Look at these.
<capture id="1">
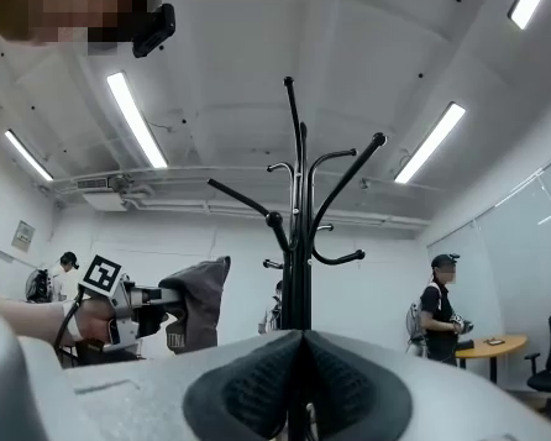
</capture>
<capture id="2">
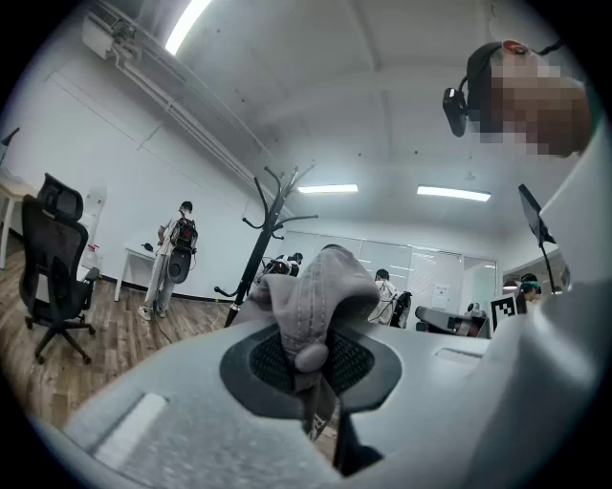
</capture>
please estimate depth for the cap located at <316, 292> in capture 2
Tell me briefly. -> Roughly 0.3 feet from the viewpoint.
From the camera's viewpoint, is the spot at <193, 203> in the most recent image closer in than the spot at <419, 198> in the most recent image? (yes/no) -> Yes.
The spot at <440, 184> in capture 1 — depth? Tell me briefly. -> I'd say 8.2 feet.
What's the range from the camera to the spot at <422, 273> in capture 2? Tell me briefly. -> It's about 8.0 feet away.
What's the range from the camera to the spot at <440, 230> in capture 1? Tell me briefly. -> 8.3 feet, roughly.
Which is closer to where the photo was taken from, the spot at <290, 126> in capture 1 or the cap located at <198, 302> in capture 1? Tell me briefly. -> The cap located at <198, 302> in capture 1 is closer.
